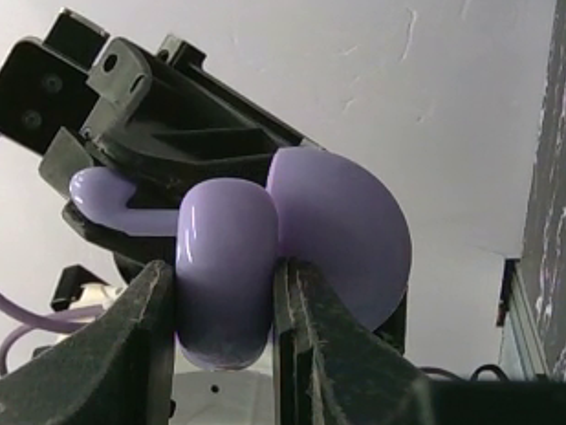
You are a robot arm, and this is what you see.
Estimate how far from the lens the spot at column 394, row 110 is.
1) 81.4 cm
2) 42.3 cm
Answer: 1) 81.4 cm
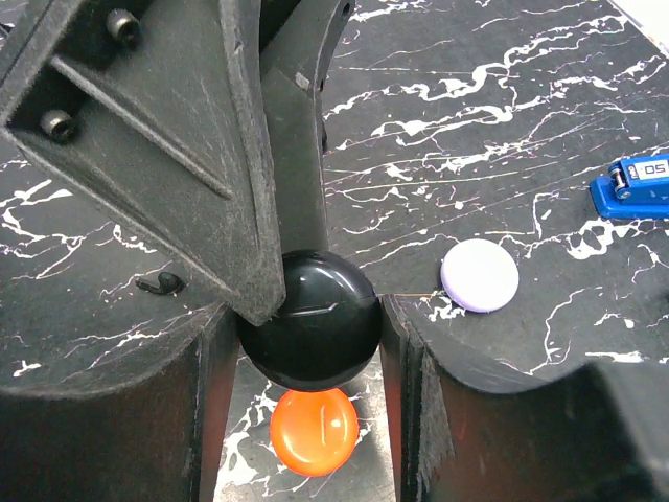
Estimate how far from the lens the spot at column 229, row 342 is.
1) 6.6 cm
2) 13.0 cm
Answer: 2) 13.0 cm
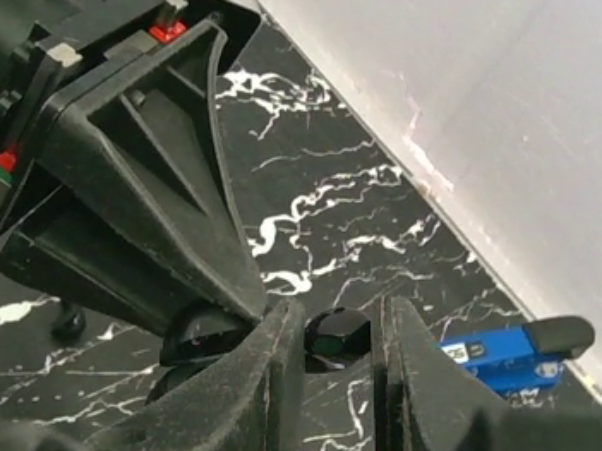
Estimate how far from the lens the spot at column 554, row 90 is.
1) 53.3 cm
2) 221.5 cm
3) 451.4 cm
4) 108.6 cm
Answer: 1) 53.3 cm
